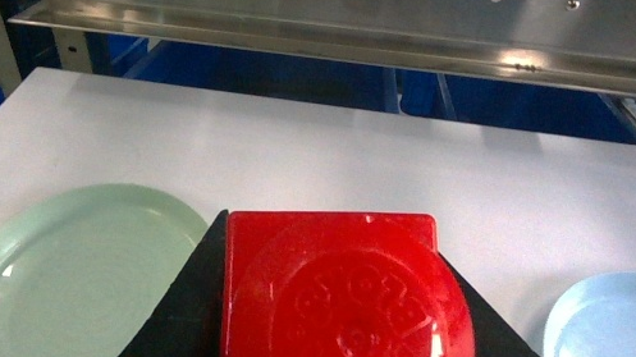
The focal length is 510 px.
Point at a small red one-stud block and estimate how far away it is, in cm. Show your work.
Location: (339, 303)
Opposite edges: (223, 310), (469, 310)
Apparent size = 469 − 223 = 246 px
Physical size ≈ 3.2 cm
Distance = focal length × physical size ÷ apparent size = 510 × 3.2 ÷ 246 = 6.6 cm
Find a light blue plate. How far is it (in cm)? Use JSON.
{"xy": [614, 342], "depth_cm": 34.0}
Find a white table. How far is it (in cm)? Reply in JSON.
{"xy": [269, 141], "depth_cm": 48.9}
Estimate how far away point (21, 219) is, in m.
0.39
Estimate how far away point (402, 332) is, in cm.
6.1
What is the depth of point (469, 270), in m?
0.39
